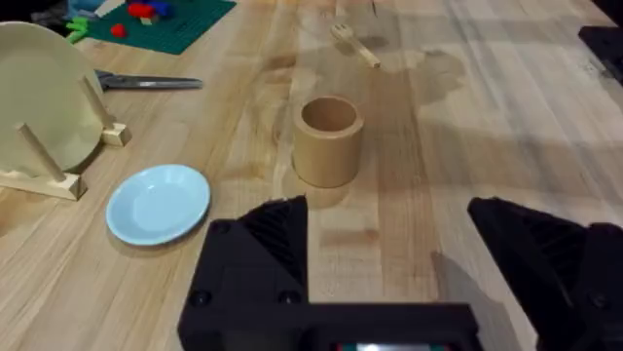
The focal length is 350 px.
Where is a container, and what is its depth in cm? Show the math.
Location: (158, 201)
Endpoints: (107, 204), (208, 204)
Apparent size = 208 - 107 = 101 px
True size ≈ 7.8 cm
Distance from the camera = focal length · true size / apparent size = 350 · 7.8 / 101 = 27.0 cm
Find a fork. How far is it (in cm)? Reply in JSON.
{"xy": [355, 44], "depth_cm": 45.9}
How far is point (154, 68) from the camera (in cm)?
42.6
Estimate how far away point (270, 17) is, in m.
0.52
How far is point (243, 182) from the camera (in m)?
0.31
